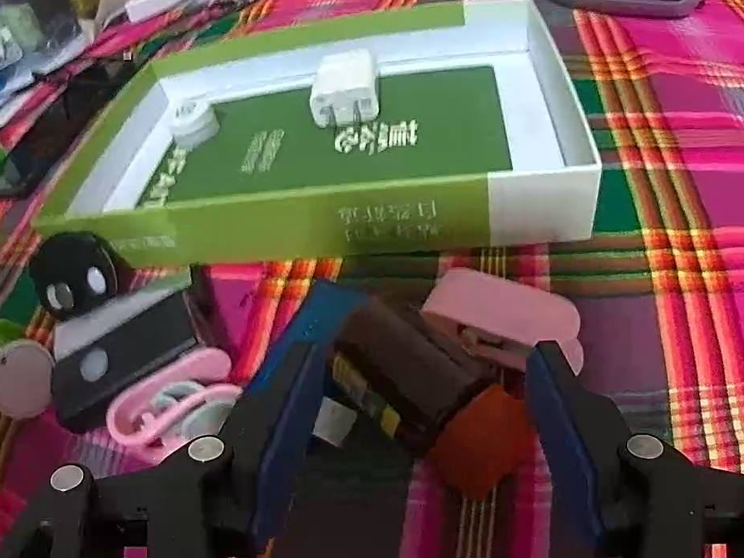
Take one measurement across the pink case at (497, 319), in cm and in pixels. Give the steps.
Physical size ~ 4.4 cm
Endpoints: (427, 299), (579, 344)
Size in pixels = sqrt((579 - 427)**2 + (344 - 299)**2) = 159 px
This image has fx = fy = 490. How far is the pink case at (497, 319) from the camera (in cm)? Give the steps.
Distance from the camera = focal length * physical size / size in pixels = 490 * 4.4 / 159 = 13.6 cm
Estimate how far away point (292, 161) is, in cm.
22.5
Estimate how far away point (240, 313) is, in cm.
17.1
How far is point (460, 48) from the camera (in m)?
0.27
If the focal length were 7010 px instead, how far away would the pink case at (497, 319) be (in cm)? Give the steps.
Distance from the camera = focal length * physical size / size in pixels = 7010 * 4.4 / 159 = 194.0 cm
